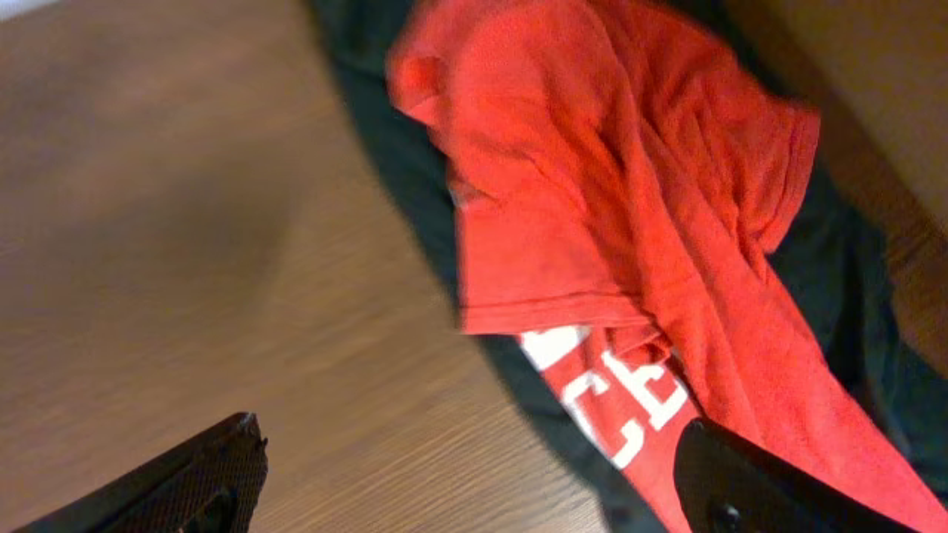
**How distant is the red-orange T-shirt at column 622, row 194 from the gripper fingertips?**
I estimate 23.1 centimeters.

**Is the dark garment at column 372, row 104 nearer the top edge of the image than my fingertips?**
Yes.

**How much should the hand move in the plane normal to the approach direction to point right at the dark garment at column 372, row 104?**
It's 6.4 centimeters left and 3.7 centimeters up.

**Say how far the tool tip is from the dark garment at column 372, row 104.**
Looks like 26.0 centimeters.

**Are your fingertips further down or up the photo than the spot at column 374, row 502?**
In the photo, the fingertips appear further up.

